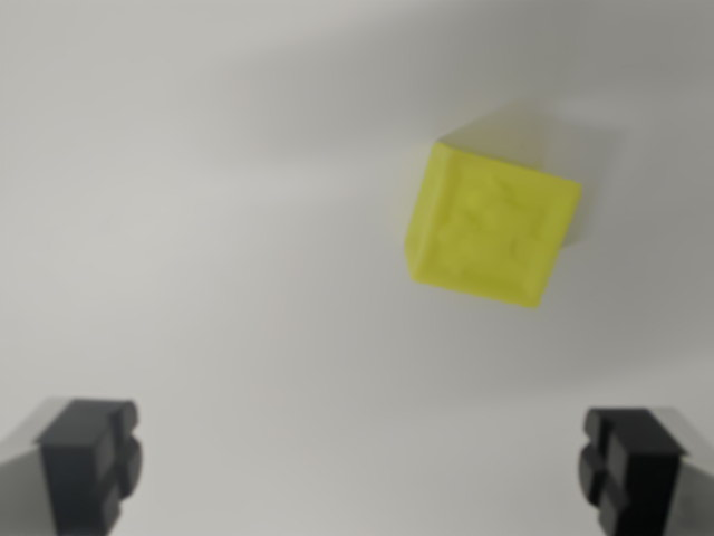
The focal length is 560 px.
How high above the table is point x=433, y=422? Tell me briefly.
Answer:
It's 0.0 inches up.
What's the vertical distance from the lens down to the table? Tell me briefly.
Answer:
It's 10.6 inches up.
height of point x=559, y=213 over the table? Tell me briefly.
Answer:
Its height is 2.1 inches.
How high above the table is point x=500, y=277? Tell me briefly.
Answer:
It's 2.1 inches up.
